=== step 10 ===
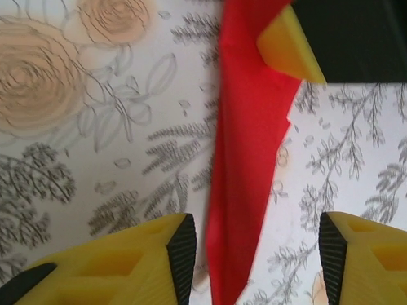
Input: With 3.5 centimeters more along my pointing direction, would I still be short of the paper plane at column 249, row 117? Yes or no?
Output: yes
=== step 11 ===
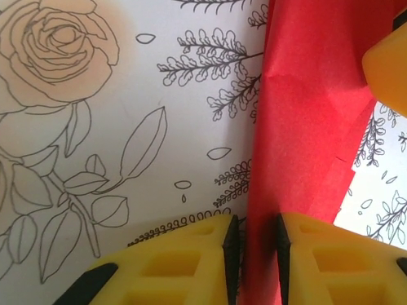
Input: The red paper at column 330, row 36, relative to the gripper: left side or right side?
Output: right
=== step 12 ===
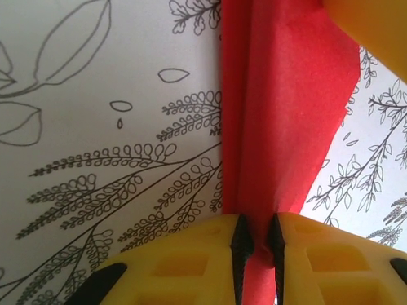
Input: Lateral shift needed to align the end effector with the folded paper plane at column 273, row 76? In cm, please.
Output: 0.4 centimeters right
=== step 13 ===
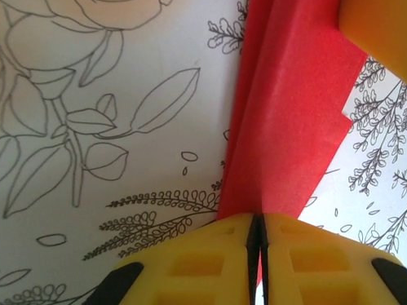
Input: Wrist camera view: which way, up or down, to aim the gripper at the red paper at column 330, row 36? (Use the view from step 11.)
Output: up
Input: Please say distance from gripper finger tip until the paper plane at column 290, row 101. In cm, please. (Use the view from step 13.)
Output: 3.8 centimeters
